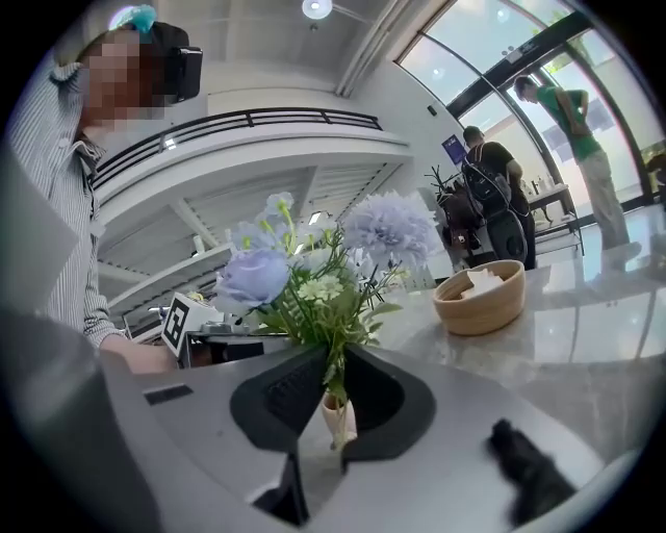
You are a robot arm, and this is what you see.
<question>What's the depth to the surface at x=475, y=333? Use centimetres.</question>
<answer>Roughly 24.5 cm from the viewpoint.</answer>
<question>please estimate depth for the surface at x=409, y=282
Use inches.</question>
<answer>137.4 in from the camera.</answer>
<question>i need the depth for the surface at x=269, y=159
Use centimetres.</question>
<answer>Approximately 152.1 cm.</answer>
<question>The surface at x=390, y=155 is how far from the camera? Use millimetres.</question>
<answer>Depth: 2365 mm.</answer>
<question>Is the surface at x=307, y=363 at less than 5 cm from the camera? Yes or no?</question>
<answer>no</answer>
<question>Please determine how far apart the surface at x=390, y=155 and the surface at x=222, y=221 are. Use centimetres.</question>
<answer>Looks like 329.3 cm.</answer>
